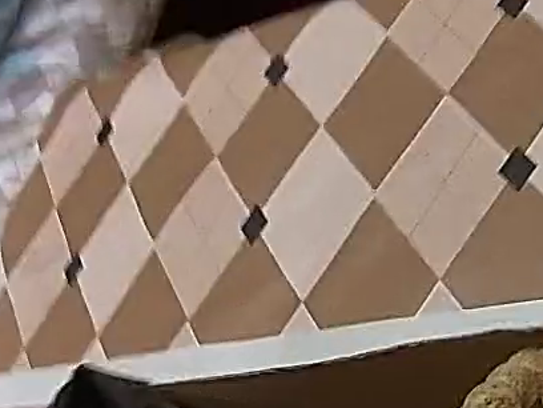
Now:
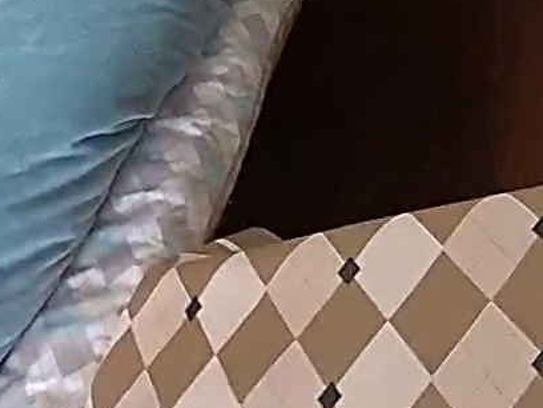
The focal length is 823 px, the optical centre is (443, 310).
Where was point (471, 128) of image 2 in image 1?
out of view
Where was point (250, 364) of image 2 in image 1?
[165, 191]
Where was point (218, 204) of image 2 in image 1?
[147, 15]
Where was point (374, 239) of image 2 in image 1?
[306, 30]
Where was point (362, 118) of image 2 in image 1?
out of view
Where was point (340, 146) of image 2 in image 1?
out of view
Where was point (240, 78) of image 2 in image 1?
out of view
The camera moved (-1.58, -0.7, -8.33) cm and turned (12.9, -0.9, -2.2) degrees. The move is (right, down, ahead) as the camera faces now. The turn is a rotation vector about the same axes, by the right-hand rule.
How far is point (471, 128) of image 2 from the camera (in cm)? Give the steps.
In image 1: out of view, so can't triangulate
Depth by eye ≈ 121.5 cm
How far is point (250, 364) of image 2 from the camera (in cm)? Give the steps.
In image 1: (165, 191)
Lens distortion: too large to triangulate
Depth by eye ≈ 47.6 cm
